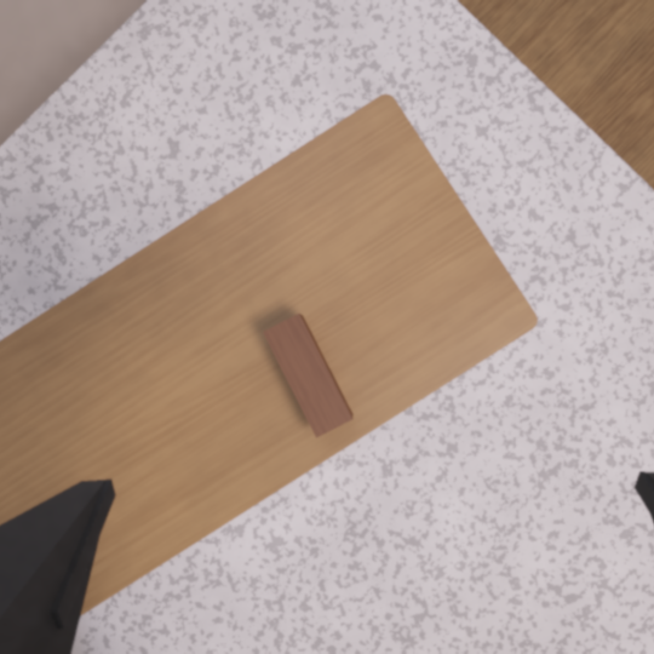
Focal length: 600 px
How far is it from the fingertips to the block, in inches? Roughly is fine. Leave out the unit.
12

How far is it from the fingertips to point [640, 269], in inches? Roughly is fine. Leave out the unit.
15

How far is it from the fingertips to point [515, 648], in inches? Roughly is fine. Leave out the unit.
16

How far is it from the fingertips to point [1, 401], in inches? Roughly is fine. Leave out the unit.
17

